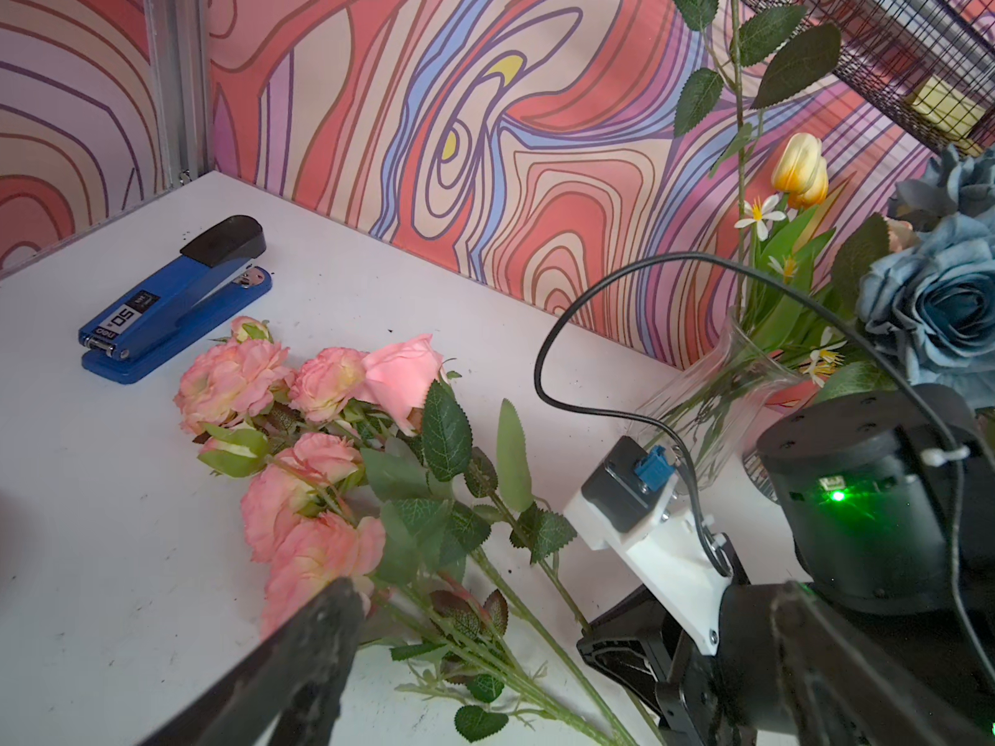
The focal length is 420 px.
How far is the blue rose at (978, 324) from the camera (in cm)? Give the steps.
Actual span ≈ 8.5 cm
Edges: (975, 218), (982, 406)
Apparent span = √((982 - 975)² + (406 - 218)²) = 188 px
Distance = focal length · actual span / apparent span = 420 · 8.5 / 188 = 19.0 cm
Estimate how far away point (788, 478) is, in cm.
16.5
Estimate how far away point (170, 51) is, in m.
0.421
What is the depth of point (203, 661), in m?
0.213
